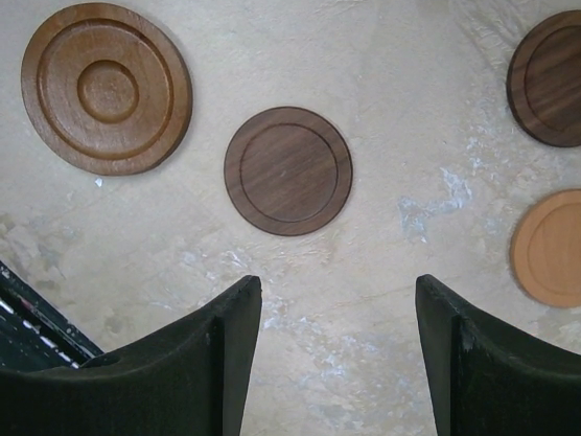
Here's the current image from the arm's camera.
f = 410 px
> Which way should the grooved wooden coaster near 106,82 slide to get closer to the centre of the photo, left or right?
right
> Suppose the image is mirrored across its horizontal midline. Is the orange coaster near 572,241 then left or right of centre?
right
